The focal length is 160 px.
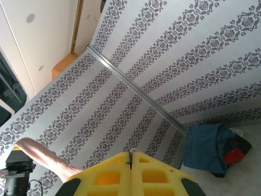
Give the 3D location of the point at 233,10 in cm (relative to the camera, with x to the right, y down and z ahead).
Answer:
(32.4, -28.1, 50.0)

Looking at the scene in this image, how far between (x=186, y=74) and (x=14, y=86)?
380.6 cm

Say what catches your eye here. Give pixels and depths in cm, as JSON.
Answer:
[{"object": "counter", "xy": [240, 181], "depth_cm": 66.5}]

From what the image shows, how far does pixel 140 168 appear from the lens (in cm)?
7.2

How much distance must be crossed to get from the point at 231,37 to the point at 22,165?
2.615ft

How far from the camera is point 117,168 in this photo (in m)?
0.071

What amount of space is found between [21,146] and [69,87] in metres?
0.489

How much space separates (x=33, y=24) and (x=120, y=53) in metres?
1.898

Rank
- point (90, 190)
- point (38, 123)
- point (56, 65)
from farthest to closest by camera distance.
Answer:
point (56, 65) > point (38, 123) > point (90, 190)

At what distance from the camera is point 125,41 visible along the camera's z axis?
2.763 ft

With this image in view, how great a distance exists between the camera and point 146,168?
71mm

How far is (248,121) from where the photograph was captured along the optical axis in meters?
0.801

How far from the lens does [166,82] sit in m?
0.912

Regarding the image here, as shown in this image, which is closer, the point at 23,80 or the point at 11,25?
the point at 11,25

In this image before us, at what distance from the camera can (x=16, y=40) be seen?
2.107 metres

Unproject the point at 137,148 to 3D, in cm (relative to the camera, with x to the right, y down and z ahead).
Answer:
(4.1, 29.8, 99.2)

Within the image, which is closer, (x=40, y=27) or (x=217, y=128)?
(x=217, y=128)

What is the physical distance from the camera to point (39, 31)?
2363 millimetres
